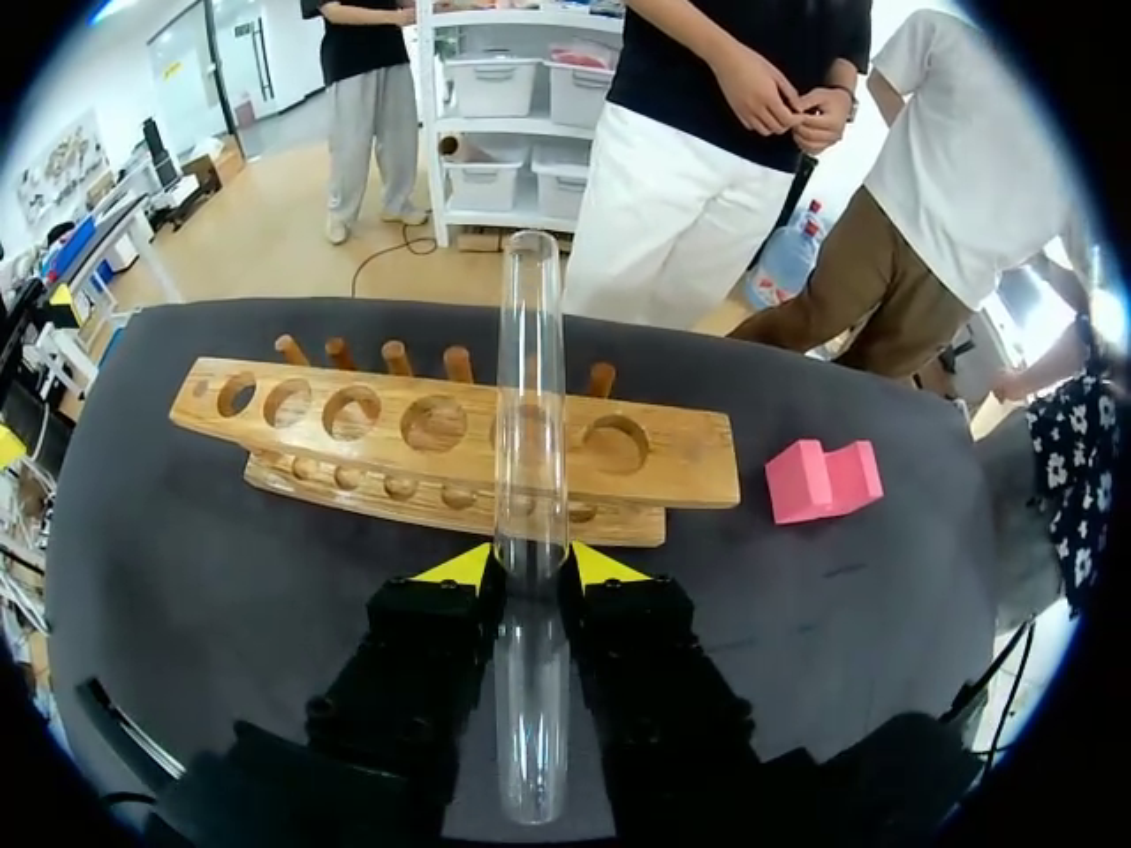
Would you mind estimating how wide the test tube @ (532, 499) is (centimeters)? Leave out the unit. 1.9
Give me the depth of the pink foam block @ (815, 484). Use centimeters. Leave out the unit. 16.8
